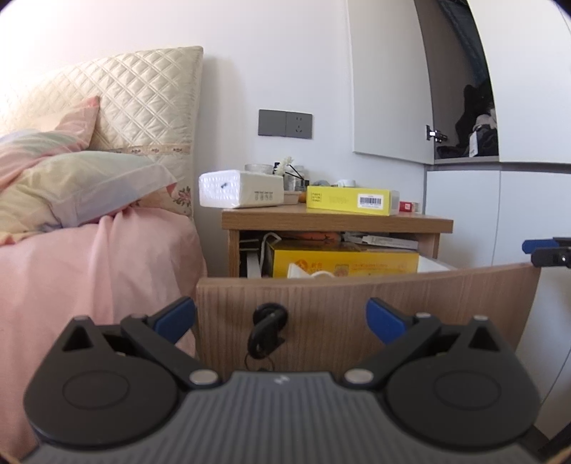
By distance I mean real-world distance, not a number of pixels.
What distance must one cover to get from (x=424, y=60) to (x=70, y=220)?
4.058ft

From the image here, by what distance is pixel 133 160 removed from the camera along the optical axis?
405mm

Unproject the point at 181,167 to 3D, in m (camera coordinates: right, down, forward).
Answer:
(-0.264, -0.181, 0.632)

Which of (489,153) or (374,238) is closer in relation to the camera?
(374,238)

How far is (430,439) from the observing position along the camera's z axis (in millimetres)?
34

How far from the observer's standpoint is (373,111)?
80.6 cm

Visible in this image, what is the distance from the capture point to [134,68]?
54.7 centimetres

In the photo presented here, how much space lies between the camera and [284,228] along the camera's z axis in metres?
0.37

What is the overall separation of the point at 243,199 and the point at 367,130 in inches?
24.55

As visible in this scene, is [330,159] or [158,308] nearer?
[158,308]

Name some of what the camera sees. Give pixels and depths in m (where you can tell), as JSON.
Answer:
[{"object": "black key", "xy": [266, 330]}, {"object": "white tissue pack", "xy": [239, 188], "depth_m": 0.389}, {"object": "barcode label", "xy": [371, 201], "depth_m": 0.403}]

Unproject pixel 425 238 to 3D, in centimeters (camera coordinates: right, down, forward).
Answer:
(26.9, 0.2, 45.2)

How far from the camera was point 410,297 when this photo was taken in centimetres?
17.6

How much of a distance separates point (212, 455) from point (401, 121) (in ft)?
3.34

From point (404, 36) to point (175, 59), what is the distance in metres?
0.88

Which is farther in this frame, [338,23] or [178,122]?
[338,23]

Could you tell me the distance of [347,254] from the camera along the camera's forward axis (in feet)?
1.33

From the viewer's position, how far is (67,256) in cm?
17.3
